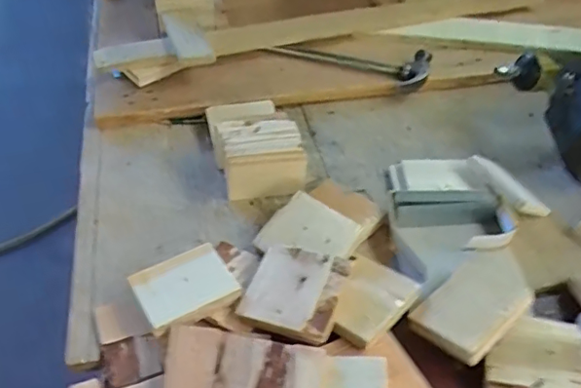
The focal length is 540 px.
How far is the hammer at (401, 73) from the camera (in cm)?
80.1
